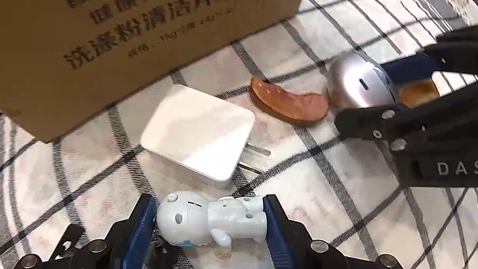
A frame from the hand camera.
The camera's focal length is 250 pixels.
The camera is 6in above the work surface.
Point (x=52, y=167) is 0in above the work surface.
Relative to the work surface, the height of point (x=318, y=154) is 0in.
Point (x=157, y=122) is 1in above the work surface.
